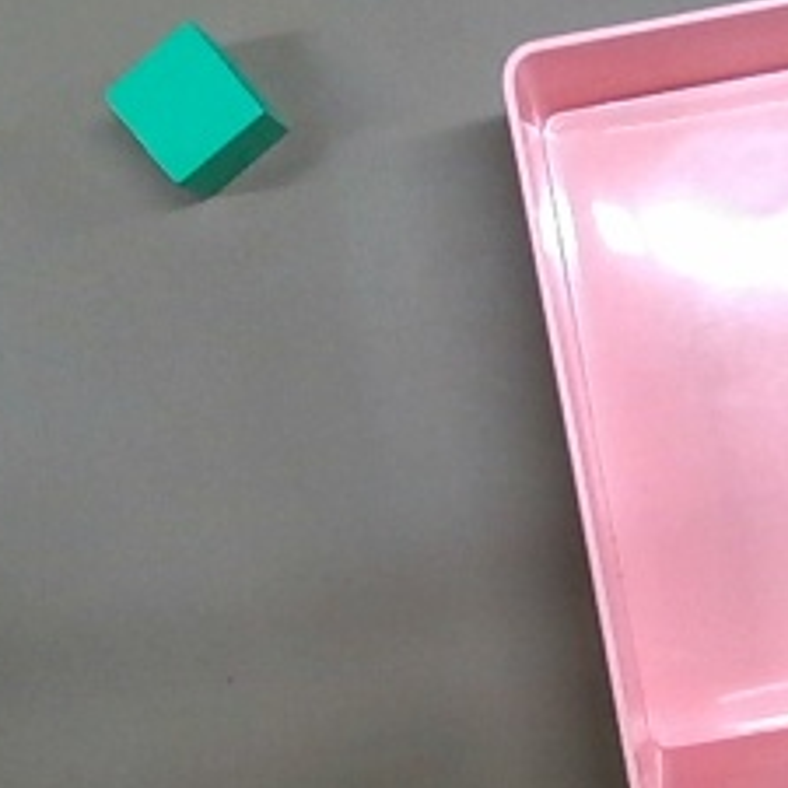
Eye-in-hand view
From the image, the width of the green cube seen at x=187, y=103 is estimated at 52 mm.
